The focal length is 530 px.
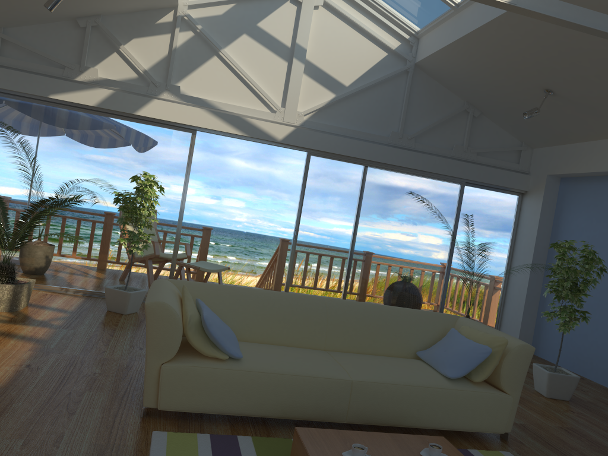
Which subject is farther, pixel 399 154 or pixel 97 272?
pixel 399 154

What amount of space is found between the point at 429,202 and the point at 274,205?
21.6ft

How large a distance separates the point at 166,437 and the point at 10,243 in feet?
9.24

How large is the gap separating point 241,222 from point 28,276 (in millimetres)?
7206

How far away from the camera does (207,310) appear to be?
10.3 feet

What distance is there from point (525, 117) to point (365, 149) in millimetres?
1758

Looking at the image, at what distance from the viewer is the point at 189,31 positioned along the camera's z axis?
577 cm

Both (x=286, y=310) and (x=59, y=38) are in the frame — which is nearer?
(x=286, y=310)

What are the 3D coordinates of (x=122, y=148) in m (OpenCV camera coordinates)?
(-1.97, -0.86, 5.70)

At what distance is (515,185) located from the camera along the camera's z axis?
6.69m

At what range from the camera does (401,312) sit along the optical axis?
12.9 feet

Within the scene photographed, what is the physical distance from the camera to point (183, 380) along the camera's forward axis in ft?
9.28

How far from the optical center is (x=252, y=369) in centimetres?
293

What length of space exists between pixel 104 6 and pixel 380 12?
121 inches

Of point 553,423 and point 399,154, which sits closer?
point 553,423

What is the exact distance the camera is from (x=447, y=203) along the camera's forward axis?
21.5ft

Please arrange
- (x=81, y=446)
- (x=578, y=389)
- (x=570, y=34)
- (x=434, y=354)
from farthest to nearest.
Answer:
(x=578, y=389)
(x=570, y=34)
(x=434, y=354)
(x=81, y=446)

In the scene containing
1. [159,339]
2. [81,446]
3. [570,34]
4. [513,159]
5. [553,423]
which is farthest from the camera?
[513,159]

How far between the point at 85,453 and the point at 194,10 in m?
4.80

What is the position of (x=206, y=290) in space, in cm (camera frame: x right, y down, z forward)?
(-66, 43, 358)

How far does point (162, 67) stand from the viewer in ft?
18.8

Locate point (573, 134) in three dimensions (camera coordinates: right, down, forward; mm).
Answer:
(3014, -1045, 5882)

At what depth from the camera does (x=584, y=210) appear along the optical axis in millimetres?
6027
